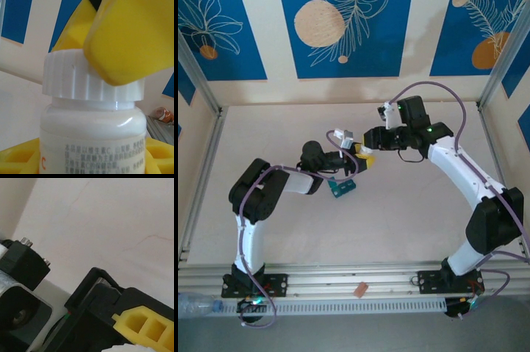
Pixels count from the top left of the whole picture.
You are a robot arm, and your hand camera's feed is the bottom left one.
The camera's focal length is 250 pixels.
Query: Depth to the spot at pixel (59, 281), please. Give it in cm.
Result: Approximately 50.4 cm
Query: Depth to the spot at pixel (34, 345), please. Give it in cm.
Result: Approximately 15.6 cm
Query: Depth to the spot at pixel (128, 272), please. Give it in cm.
Result: Approximately 39.1 cm
Query: Depth to the spot at pixel (83, 340), please. Give it in cm.
Result: Approximately 15.0 cm
